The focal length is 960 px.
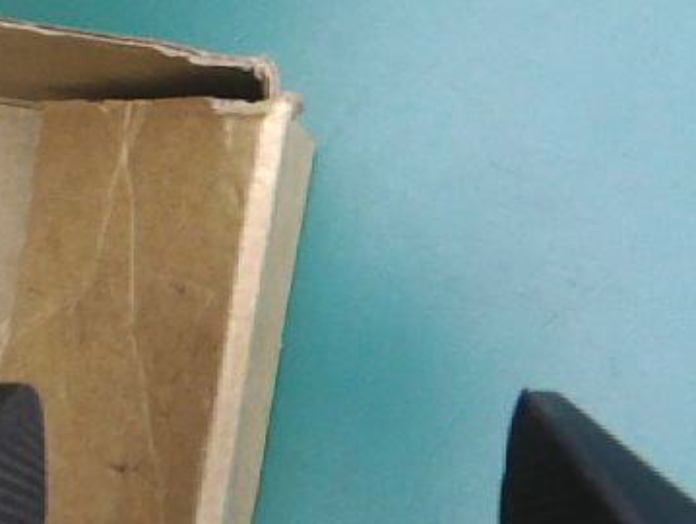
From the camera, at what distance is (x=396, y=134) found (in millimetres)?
280

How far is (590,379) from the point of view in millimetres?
279

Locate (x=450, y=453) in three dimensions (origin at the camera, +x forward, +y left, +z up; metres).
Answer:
(0.280, -0.029, -0.054)

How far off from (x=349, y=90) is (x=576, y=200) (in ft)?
0.24

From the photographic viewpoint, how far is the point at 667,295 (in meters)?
0.28

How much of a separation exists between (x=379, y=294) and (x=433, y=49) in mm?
73

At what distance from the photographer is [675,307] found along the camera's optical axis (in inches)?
10.95

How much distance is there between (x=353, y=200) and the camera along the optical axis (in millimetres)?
281

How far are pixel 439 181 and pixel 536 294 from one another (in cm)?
4.2

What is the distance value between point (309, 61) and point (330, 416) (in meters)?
0.10

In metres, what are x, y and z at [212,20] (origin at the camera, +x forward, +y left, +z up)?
(0.281, 0.040, 0.072)

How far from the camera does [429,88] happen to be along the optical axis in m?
0.28

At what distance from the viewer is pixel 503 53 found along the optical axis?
0.914ft

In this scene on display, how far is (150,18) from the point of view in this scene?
0.28 meters

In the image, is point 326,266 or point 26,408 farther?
point 326,266

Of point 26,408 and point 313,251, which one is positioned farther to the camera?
point 313,251

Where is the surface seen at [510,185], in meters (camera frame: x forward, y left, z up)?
(0.279, -0.046, 0.022)

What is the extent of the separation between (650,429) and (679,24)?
11.4 centimetres

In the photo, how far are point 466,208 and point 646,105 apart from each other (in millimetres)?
58

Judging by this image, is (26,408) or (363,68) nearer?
(26,408)

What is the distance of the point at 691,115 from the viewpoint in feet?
0.91
